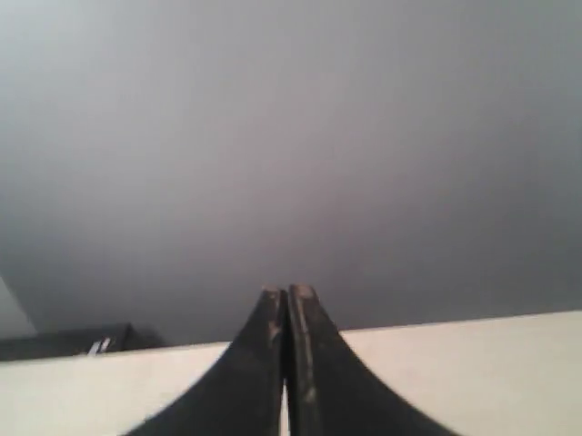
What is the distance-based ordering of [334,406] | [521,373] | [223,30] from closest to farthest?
[334,406] < [521,373] < [223,30]

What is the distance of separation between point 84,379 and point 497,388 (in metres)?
0.633

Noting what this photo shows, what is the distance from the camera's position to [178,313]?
110.8 centimetres

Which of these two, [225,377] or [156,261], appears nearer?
[225,377]

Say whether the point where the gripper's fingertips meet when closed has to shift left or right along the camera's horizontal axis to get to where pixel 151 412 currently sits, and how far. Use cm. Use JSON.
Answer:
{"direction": "left", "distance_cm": 20.0}

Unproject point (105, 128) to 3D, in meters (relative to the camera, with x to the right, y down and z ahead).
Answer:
(-0.356, -0.137, 0.869)

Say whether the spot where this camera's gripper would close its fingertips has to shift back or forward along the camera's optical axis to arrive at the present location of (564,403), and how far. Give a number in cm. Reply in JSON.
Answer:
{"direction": "forward", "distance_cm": 43.5}

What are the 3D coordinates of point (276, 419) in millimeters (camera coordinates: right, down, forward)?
(-2, 30, 62)

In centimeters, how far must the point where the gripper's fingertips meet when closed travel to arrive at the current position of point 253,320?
2.7

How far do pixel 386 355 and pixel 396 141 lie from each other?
1.316 feet

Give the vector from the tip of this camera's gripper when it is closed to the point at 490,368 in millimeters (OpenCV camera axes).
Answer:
(278, 201, 505)

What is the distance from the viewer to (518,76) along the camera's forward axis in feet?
2.624

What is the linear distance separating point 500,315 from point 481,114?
1.635 feet

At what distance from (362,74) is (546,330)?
507mm

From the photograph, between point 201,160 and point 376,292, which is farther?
point 376,292

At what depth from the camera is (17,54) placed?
2.634 ft

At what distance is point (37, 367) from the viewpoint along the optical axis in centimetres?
79.6

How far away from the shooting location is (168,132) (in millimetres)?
869

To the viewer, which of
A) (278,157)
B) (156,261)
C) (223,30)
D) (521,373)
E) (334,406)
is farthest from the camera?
(156,261)

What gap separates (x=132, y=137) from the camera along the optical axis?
2.879 feet

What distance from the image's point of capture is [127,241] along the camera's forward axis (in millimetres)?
1005

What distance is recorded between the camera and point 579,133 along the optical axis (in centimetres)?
84.5

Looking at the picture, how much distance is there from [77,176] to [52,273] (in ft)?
0.953

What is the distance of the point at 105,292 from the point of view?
1.084 metres

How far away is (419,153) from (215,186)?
1.366 feet

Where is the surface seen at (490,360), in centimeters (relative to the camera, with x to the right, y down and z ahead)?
(28.3, 22.7, 63.8)
